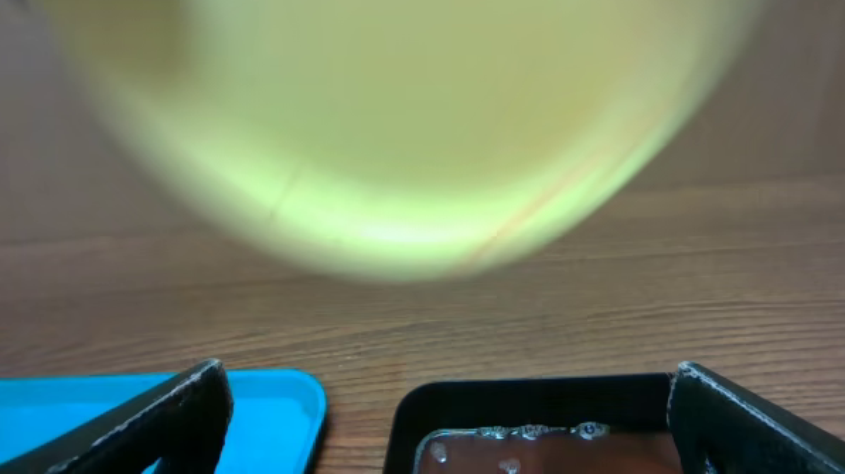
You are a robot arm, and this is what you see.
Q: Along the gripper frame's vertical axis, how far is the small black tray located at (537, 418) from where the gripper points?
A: 158 millimetres down
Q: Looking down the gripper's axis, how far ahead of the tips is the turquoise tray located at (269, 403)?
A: 178 millimetres
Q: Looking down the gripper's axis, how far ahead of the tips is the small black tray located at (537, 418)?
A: 133 millimetres
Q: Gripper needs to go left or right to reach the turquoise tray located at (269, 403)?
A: left
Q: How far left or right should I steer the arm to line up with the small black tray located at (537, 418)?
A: 54 millimetres right
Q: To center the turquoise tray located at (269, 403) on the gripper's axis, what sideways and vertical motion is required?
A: 133 millimetres left, then 195 millimetres down
